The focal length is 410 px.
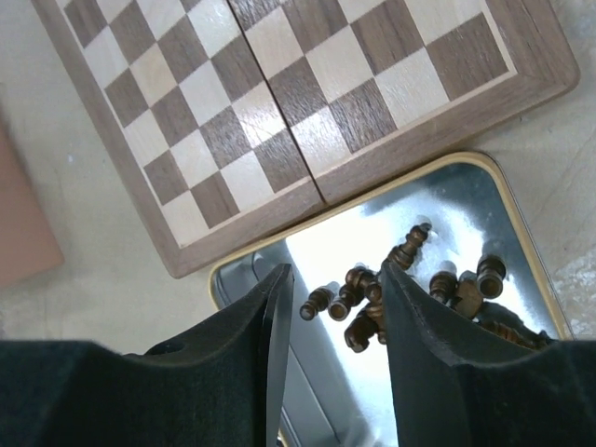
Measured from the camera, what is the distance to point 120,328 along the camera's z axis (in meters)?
0.395

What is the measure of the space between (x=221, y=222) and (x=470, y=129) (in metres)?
0.169

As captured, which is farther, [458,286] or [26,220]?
[26,220]

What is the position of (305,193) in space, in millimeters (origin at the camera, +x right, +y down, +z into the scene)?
(5, -18, 247)

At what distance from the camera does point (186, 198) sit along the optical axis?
0.954 feet

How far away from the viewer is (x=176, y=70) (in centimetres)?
27.1

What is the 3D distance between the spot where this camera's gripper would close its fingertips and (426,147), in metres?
0.099

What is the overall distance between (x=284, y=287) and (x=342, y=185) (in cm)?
12.5

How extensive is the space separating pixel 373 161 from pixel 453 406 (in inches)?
7.15

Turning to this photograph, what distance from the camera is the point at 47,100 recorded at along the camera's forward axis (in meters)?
0.368

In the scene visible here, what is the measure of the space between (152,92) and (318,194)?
0.448 feet

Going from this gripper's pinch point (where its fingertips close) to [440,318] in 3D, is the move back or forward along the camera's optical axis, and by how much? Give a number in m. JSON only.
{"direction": "back", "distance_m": 0.061}

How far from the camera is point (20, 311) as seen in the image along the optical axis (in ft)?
1.520

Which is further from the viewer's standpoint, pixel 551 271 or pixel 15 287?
pixel 15 287

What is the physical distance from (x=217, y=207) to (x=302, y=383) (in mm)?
149

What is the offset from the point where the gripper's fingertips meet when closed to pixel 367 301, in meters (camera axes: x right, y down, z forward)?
(0.032, 0.034, 0.118)

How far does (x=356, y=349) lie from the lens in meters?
0.241

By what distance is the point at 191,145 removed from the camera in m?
0.279

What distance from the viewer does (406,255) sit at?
236 mm

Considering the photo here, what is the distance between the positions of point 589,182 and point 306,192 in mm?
156

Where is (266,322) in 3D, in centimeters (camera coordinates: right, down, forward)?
(-0.7, 2.3, 9.4)

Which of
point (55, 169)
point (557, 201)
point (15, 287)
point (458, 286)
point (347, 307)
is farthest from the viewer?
point (15, 287)

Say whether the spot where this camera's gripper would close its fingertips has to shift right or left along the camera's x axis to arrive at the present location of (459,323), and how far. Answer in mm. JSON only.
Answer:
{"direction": "right", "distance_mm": 21}

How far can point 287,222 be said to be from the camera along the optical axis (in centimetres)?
25.8

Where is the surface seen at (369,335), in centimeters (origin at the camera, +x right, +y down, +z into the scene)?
(4.5, 7.0, 24.8)

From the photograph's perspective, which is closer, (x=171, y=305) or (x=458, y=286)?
(x=458, y=286)

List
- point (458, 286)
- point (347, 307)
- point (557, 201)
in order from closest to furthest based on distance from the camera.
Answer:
point (557, 201)
point (458, 286)
point (347, 307)
